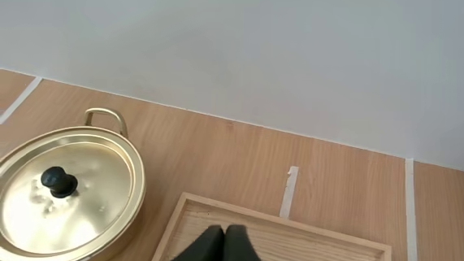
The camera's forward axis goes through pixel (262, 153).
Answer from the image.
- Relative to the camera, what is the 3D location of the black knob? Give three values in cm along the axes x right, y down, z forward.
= -20.2, 3.0, 31.6
